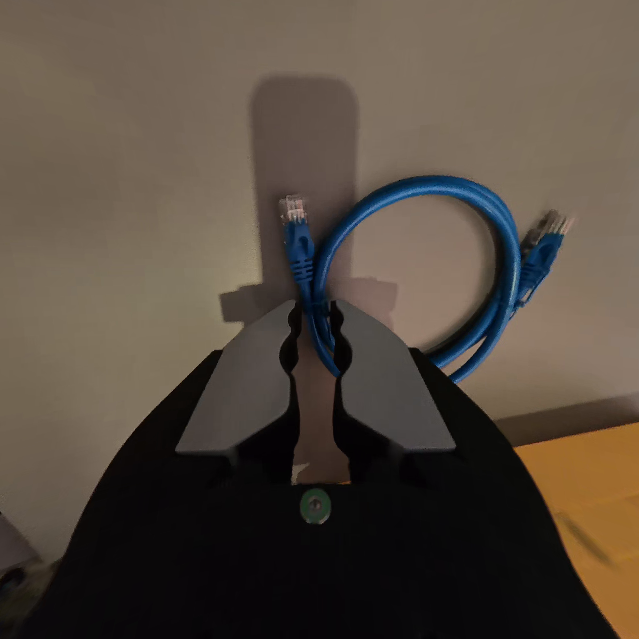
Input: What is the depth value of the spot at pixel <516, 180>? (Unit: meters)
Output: around 0.140m
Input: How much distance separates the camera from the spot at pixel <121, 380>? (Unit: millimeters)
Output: around 150mm
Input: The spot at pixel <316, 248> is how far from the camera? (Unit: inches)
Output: around 5.5in
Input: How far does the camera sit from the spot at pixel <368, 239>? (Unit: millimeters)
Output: around 141mm
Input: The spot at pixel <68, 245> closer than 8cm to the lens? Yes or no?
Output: no
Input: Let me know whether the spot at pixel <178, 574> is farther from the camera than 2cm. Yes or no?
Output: yes
